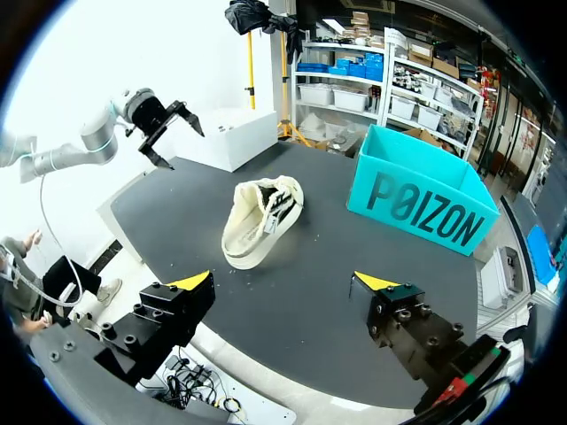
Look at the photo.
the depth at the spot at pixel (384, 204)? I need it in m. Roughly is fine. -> Around 0.38 m
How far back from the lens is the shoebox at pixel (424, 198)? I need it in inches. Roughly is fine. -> Around 12 in
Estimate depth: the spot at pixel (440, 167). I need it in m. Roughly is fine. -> Around 0.45 m
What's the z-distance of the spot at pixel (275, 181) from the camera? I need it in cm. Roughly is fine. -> Around 40 cm
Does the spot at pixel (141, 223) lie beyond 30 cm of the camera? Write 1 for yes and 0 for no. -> 1
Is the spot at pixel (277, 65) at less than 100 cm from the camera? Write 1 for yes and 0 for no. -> 0
